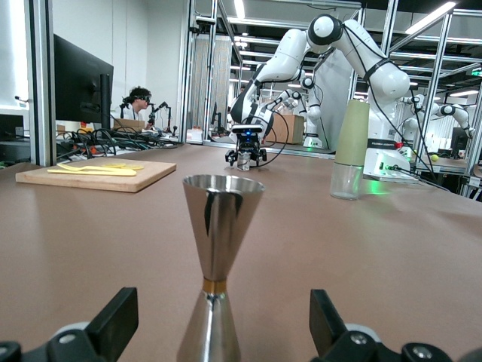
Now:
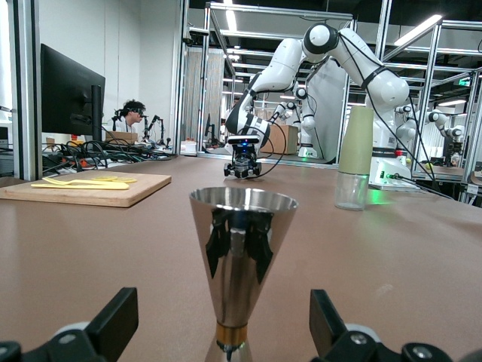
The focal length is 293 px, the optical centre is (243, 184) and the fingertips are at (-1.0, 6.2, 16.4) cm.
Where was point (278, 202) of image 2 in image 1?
[251, 186]
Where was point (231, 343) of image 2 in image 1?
[214, 293]
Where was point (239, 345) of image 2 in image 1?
[219, 295]
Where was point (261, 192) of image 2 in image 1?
[239, 179]
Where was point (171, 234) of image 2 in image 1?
[174, 217]
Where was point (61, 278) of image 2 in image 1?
[78, 251]
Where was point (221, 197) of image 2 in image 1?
[208, 182]
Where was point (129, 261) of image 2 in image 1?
[137, 238]
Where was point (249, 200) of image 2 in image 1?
[230, 185]
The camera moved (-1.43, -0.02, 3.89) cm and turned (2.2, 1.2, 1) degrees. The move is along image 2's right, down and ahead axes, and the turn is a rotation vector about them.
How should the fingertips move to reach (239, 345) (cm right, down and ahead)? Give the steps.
Match in image 1: (219, 295)
Lens distortion: small
Corrected for the turn = (219, 295) rotated by (-2.2, -1.2, -1) degrees = (214, 309)
Disparity in y = 309 - 345 = -36 px
Pixels from centre = 309 - 184 = 125 px
Depth = (focal length × move down - pixels from centre × move ahead) / disparity = (293 × (-0.02) - 125 × 3.89) / (-36) = (-5.86 - 486.25) / (-36) = -492.11 / (-36) = 13.7 cm
Right of the camera = (x - centre x) × depth / focal length = (239 - 243) × 13.7 / 293 = -0.2 cm
Down from the camera = (y - centre y) × depth / focal length = (345 - 184) × 13.7 / 293 = 7.5 cm
From the fingertips = (right, down, depth) - fingertips = (-0.2, 7.5, 13.7) - (-1.0, 6.2, 16.4) = (0.8, 1.3, -2.7) cm
If I closed now, would that point be between the fingertips? maybe
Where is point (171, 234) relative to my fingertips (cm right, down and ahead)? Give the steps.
Match in image 1: (174, 217)
Lens distortion: small
Corrected for the turn = (174, 217) rotated by (-2.2, -1.2, -1) degrees = (168, 230)
Disparity in y = 230 - 234 = -4 px, too small to triangulate
Depth by eye ≈ 40.4 cm
Right of the camera = (x - centre x) × depth / focal length = (171 - 243) × 40.4 / 293 = -9.9 cm
Down from the camera = (y - centre y) × depth / focal length = (234 - 184) × 40.4 / 293 = 6.9 cm
From the fingertips = (right, down, depth) - fingertips = (-9.9, 6.9, 40.4) - (-1.0, 6.2, 16.4) = (-8.9, 0.7, 24.0) cm
If I closed now, would that point be between the fingertips? no
